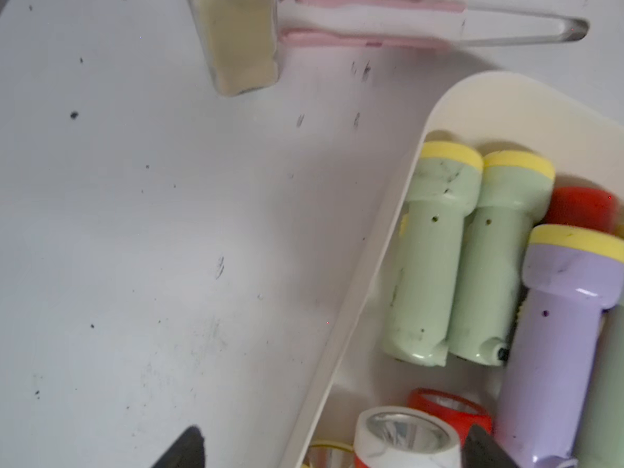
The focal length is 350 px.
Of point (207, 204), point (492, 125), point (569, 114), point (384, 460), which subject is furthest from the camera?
point (207, 204)

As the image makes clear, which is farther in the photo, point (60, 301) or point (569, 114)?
point (60, 301)

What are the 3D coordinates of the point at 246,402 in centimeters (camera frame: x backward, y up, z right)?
(-21.1, -9.3, -3.8)

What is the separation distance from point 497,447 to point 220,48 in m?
0.21

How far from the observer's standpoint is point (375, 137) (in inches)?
9.68

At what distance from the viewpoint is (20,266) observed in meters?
0.21

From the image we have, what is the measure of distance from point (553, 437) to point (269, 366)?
15.6cm

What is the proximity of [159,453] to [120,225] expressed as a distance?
12.7 cm

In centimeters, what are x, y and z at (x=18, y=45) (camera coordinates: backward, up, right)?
(-23.8, 11.2, -18.6)

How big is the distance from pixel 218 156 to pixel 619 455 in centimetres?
27.5

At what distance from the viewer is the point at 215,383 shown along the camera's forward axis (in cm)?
21.1

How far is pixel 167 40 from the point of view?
0.25 m

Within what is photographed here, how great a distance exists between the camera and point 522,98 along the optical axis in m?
0.19

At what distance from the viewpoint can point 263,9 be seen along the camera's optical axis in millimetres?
180

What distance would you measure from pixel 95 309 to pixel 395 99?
0.23 m

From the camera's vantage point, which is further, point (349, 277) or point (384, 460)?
point (349, 277)

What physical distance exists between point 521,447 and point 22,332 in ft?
0.92

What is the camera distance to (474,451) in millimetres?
85

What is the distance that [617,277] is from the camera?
174 mm

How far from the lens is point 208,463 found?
0.20m

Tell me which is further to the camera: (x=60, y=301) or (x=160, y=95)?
(x=160, y=95)

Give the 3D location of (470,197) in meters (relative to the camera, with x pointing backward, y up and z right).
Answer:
(-0.203, 0.020, 0.093)

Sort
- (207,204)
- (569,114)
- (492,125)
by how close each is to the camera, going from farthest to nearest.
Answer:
(207,204)
(492,125)
(569,114)
